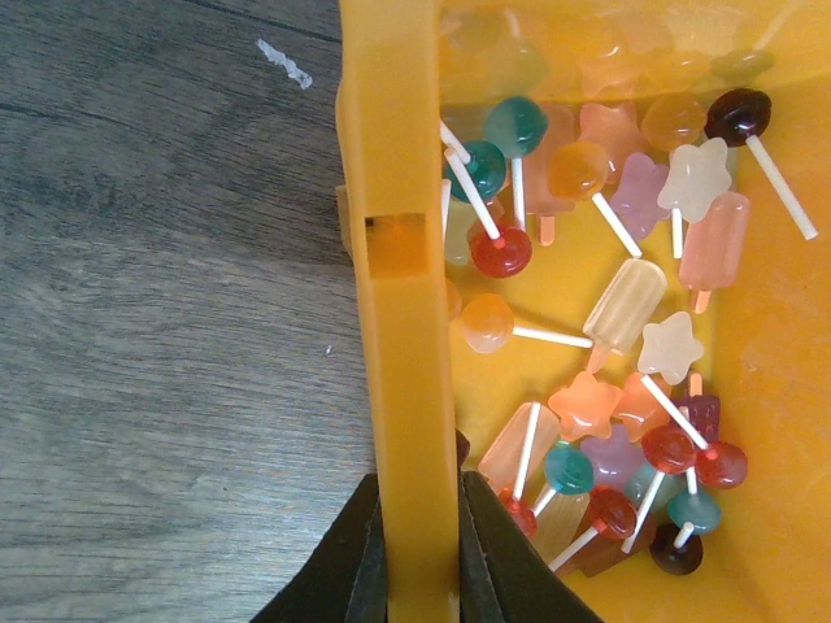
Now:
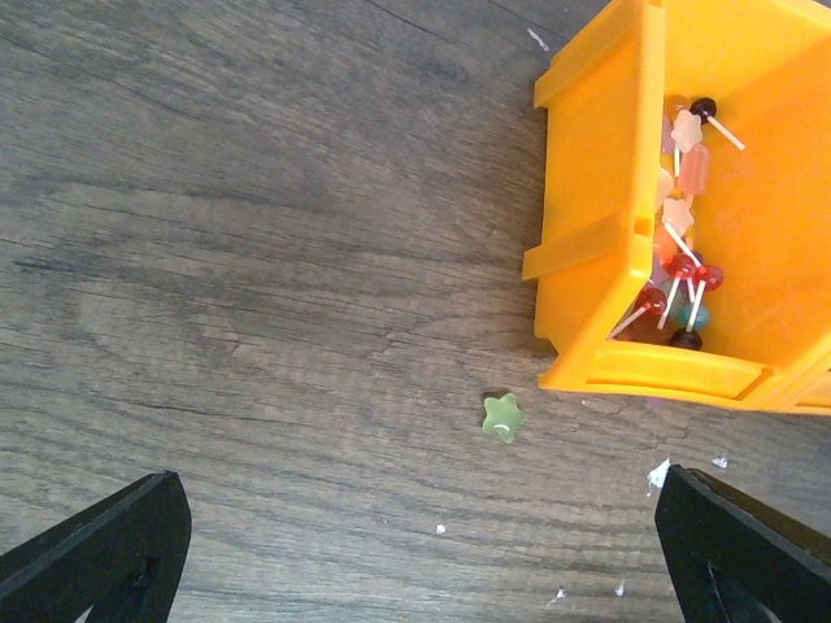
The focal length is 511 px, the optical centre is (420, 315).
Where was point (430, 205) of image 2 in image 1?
[68, 458]
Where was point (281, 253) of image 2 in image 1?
out of view
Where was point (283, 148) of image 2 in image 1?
out of view
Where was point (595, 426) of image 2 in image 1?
out of view
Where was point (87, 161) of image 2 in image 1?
out of view
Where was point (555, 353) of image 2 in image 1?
out of view
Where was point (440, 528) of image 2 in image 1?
out of view
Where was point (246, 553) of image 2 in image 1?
out of view
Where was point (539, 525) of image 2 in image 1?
out of view
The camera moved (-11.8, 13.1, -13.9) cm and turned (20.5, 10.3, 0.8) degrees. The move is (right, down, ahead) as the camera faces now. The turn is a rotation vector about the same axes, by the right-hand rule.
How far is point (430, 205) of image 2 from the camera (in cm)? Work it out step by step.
Same point in image 1: (68, 458)
Lens distortion: small
With the camera's turn undone = (68, 458) rotated by (-20.5, -10.3, -0.8) degrees = (-190, 751)
Shift in x = -190 - 430 = -620 px
Pixels from centre = -190 - 420 = -610 px
Depth = (focal length * move right - pixels from centre * move ahead) / shift = (511 * (-11.8) - (-610) * (-13.9)) / (-620) = (-6029.8 - 8479) / (-620) = -14508.8 / (-620) = 23.4 cm
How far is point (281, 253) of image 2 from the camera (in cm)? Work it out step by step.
Same point in image 1: out of view, so can't triangulate
Depth: about 20.7 cm
